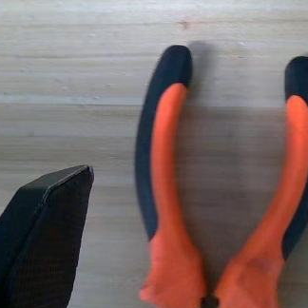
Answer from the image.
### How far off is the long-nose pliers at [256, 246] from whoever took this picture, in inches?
Around 4.5 in.

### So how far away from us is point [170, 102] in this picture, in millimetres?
Around 131 mm.

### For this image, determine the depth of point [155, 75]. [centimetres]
Around 13.8 cm.

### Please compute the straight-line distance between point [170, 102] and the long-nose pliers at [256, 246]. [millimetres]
Around 56 mm.

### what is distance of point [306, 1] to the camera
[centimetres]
Around 14.3 cm.

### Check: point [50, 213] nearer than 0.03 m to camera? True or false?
False.

